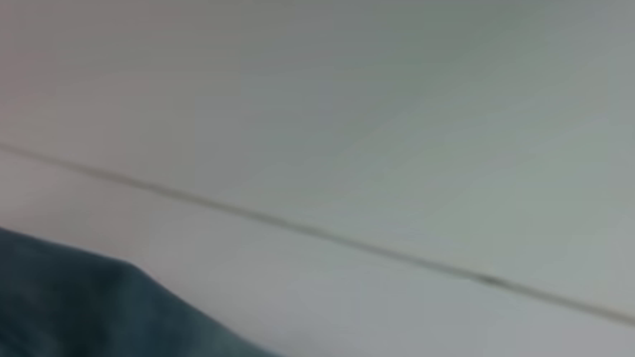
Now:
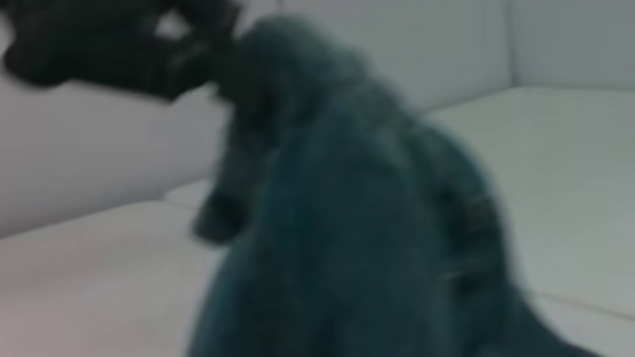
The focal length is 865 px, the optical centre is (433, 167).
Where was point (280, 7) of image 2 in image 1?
out of view
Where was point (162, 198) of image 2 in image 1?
out of view
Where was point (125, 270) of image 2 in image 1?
out of view
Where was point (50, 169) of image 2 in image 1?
out of view
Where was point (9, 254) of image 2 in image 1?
out of view
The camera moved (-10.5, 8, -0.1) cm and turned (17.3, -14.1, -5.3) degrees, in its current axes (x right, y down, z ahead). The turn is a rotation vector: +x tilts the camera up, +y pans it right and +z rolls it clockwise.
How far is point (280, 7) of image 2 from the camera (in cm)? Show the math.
In image 1: out of view, so can't triangulate
Depth by eye ≈ 89.1 cm
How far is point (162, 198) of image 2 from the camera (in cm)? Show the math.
In image 1: out of view, so can't triangulate
Depth by eye ≈ 83.5 cm
